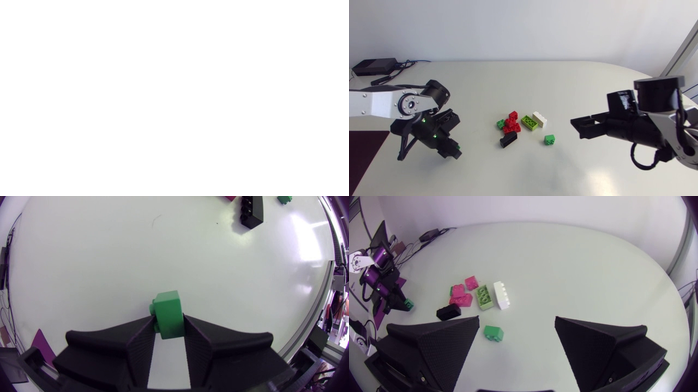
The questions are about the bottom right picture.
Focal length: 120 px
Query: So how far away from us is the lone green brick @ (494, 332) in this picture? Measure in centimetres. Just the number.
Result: 21.9
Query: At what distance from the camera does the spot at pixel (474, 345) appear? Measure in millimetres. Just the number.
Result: 235
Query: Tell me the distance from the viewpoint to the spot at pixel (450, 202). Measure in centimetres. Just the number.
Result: 63.2
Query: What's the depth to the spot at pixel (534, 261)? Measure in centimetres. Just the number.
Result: 38.6
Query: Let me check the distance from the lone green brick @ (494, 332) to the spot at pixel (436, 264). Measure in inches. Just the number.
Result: 18.9
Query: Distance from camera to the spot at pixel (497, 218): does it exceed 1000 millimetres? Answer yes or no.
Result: No.
